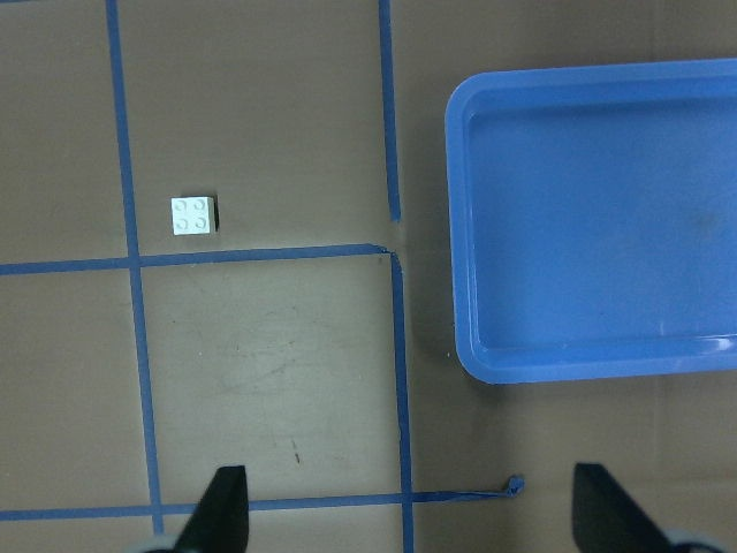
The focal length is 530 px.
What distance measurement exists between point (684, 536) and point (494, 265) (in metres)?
0.322

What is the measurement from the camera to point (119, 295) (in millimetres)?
495

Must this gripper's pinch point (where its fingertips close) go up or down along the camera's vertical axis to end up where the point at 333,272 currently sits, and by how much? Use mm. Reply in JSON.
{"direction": "up", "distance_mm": 63}

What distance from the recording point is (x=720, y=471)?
0.506 metres

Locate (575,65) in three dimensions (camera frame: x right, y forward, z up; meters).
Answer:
(0.182, 0.477, 0.191)

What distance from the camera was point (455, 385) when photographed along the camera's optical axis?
19.71 inches

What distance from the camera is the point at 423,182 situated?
1.592ft

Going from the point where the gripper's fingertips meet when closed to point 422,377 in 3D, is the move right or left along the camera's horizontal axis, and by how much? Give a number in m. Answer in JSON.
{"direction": "right", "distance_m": 0.035}

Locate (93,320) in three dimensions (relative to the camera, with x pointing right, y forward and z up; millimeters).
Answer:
(-259, 497, -39)

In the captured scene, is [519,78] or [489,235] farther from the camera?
[489,235]

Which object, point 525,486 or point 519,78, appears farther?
point 525,486

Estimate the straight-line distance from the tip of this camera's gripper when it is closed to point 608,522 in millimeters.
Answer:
56

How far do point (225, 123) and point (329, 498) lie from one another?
36.3cm

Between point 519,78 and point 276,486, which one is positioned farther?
point 276,486

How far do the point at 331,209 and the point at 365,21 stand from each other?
169mm

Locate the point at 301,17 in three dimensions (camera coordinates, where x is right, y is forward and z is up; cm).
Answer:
(-6.2, 47.4, 23.2)

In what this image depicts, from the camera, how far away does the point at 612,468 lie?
507mm

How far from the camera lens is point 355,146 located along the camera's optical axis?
1.585 feet

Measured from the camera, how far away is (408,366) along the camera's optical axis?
0.499 meters

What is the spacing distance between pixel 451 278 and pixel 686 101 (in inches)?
10.28

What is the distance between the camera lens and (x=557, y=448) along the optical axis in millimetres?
505

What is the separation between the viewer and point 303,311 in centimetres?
49.6

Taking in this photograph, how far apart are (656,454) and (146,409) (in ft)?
1.589

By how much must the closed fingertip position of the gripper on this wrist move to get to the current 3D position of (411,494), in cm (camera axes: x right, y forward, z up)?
(2.6, 34.9, -14.8)

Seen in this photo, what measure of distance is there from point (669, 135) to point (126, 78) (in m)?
0.491
